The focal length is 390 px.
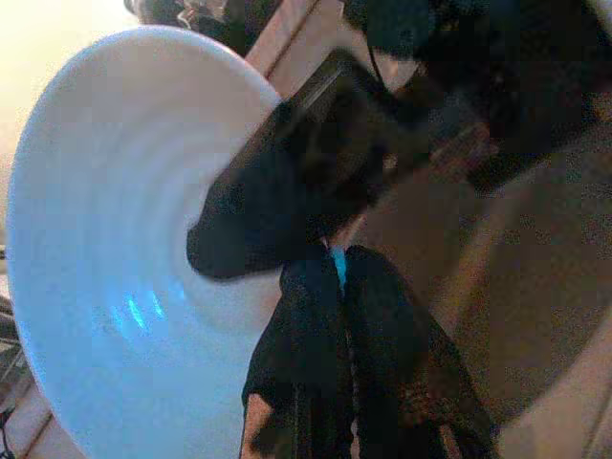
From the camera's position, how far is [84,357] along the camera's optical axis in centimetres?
15.6

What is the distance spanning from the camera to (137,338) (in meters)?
0.164

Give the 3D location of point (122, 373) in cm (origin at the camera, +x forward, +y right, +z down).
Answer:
(15.8, -7.6, 5.7)

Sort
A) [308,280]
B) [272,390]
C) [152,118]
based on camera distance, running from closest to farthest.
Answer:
[272,390]
[308,280]
[152,118]

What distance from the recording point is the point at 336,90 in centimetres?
8.8

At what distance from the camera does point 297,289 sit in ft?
0.251

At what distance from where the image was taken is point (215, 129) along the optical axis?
0.128 m

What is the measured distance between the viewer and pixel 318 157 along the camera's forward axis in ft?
0.313

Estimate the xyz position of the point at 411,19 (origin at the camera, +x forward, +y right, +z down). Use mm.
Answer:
(82, 22, -45)

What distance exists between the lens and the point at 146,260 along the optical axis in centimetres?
16.5

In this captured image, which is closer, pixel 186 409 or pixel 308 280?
pixel 308 280

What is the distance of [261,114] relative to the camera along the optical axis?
10.3 cm

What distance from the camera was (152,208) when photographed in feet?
0.517

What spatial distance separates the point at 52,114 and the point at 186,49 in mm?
64

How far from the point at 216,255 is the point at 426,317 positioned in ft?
0.217

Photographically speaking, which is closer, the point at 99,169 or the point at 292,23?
the point at 99,169

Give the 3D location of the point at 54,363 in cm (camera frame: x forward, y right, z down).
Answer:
(15.0, -9.8, 5.0)

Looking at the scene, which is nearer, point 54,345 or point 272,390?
point 272,390

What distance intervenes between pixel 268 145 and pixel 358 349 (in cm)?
5.4

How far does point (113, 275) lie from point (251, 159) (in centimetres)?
10.1

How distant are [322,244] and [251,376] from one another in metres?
0.050

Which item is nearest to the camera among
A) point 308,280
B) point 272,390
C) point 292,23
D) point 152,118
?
point 272,390
